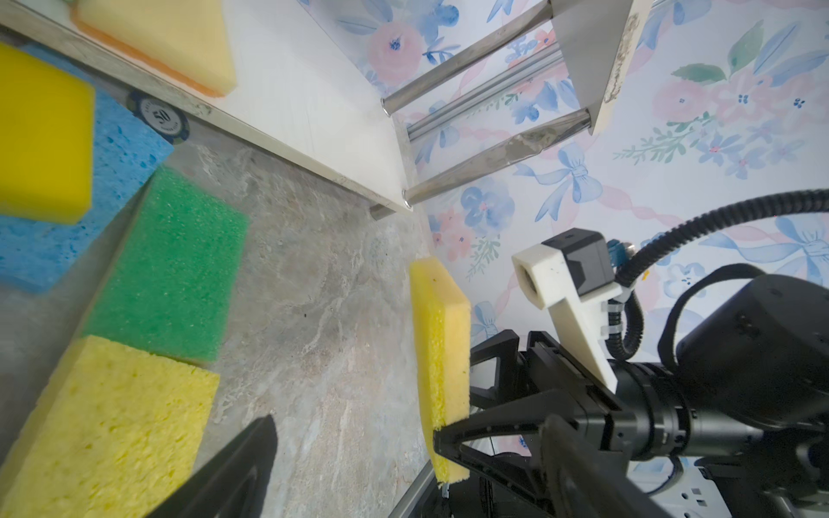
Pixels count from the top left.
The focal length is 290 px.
Length of the dark green sponge at (162, 303) (longest side) (inches)? Answer: Around 4.5 inches
Estimate the camera's range to the dark green sponge at (162, 303). Answer in inches. Answer: Around 7.1 inches
